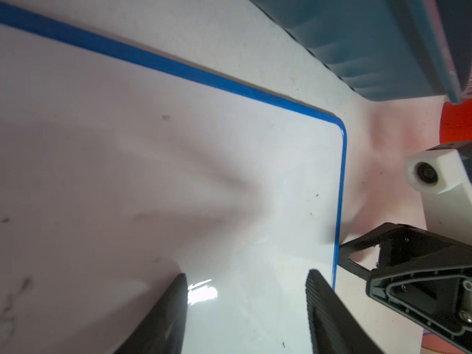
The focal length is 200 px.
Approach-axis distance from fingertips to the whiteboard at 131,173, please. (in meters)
0.012 meters
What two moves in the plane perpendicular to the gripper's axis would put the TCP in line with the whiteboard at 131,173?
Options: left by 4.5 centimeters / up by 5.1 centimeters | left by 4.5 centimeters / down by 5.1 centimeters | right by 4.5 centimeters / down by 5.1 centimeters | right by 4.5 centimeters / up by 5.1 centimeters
left by 4.5 centimeters / up by 5.1 centimeters
